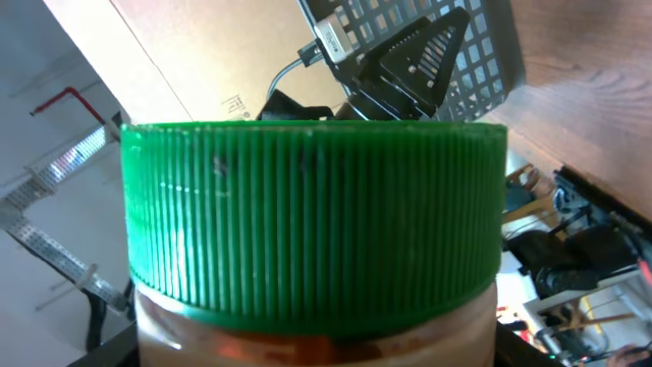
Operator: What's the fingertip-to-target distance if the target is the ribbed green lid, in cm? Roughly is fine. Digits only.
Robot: 5
